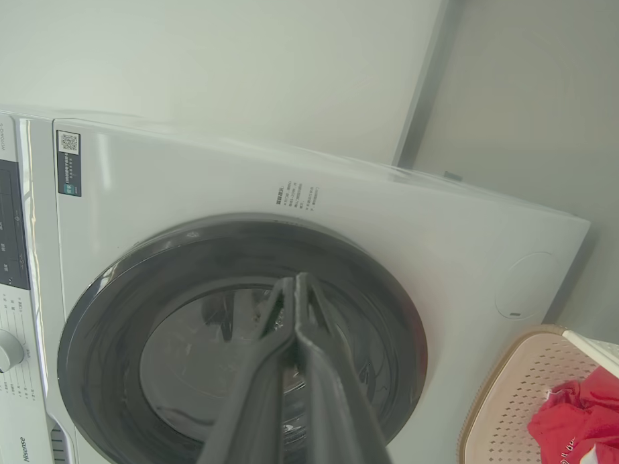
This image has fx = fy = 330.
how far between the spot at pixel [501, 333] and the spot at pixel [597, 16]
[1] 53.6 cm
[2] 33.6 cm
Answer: [1]
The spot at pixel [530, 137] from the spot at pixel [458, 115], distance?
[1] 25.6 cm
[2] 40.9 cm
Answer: [1]
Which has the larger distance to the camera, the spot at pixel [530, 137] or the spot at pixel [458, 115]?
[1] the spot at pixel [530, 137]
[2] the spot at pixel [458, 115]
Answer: [2]
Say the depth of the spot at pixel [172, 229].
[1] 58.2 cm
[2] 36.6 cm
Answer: [2]
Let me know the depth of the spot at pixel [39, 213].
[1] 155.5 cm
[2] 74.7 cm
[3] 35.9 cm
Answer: [3]
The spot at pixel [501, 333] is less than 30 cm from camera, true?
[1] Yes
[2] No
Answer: [2]
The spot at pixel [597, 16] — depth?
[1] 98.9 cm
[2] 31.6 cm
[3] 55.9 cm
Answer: [3]
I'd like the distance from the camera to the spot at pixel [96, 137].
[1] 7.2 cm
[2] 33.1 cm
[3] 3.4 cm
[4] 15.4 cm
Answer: [2]
